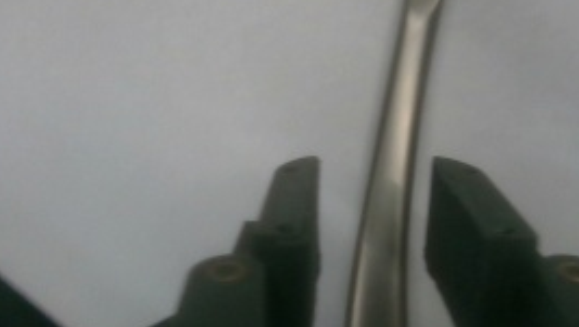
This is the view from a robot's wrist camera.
Prompt: Say the depth of the knife near (397, 172). Use mm. Digits only.
Response: 134

Prompt: Say the depth of point (326, 163). Use mm. Digits only.
Response: 138

Prompt: Say the depth of point (536, 310). Use mm. Digits only.
Response: 63

Prompt: Say the depth of point (517, 66). Use mm. Digits only.
Response: 132

